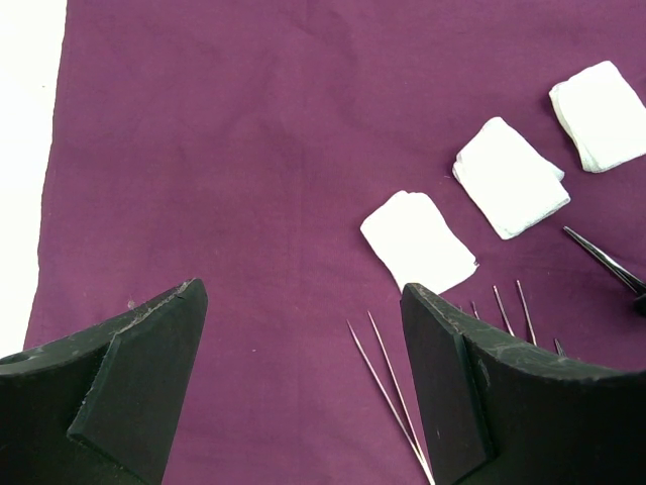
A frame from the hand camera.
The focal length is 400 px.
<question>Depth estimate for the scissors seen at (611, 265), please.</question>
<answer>273 mm</answer>
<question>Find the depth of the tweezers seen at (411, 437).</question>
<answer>261 mm</answer>
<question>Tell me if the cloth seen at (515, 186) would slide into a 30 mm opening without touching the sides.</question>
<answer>no</answer>
